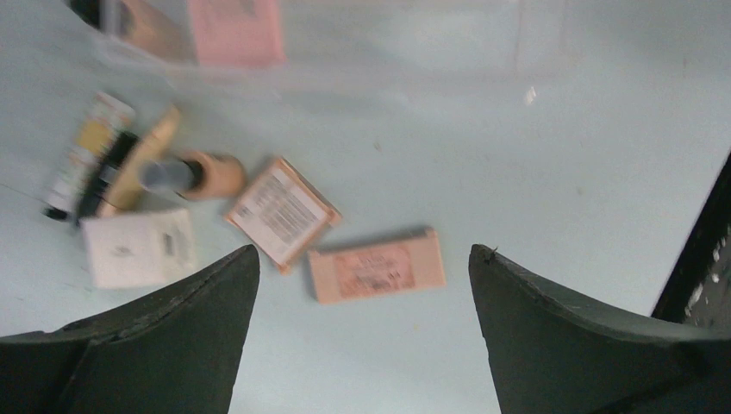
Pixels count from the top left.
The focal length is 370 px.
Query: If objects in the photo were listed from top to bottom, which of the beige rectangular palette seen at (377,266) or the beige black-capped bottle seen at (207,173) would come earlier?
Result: the beige black-capped bottle
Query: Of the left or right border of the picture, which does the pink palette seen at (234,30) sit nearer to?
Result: left
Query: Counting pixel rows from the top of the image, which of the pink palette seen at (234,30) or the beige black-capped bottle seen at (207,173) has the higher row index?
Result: the beige black-capped bottle
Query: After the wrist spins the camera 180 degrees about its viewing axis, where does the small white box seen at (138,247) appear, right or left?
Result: right
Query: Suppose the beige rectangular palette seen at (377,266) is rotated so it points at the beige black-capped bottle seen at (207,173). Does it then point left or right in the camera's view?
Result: left
